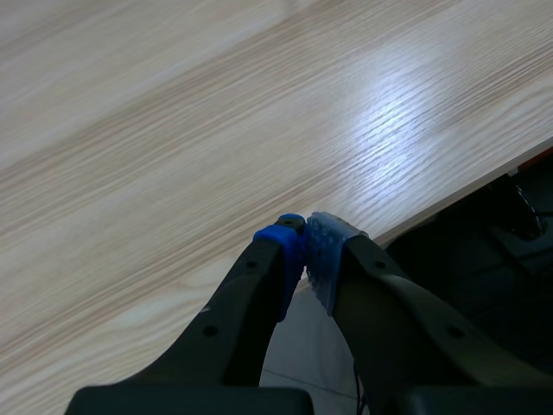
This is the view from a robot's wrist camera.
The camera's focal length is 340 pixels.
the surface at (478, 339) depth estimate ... 0.06 m
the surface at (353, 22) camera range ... 0.26 m
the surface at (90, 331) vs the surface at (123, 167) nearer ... The surface at (90, 331)
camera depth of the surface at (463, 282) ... 0.38 m
